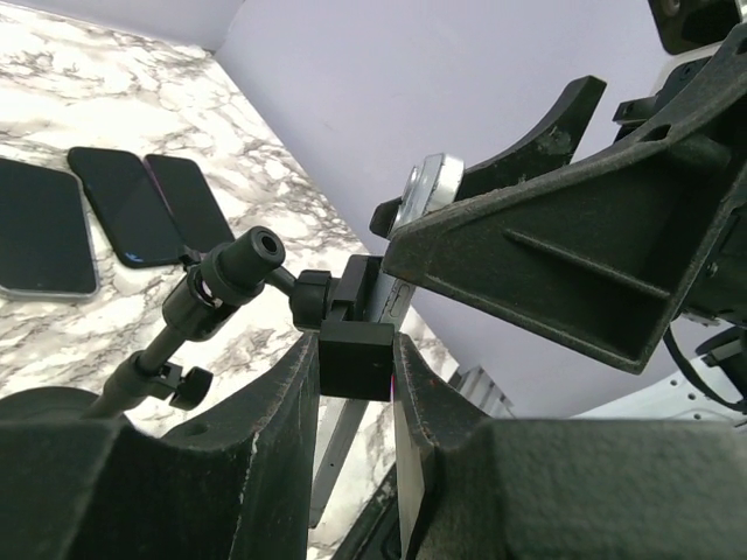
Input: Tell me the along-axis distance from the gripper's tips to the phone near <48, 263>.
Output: Approx. 175mm.
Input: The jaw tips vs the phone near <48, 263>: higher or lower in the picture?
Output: Lower.
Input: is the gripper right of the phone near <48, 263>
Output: Yep.
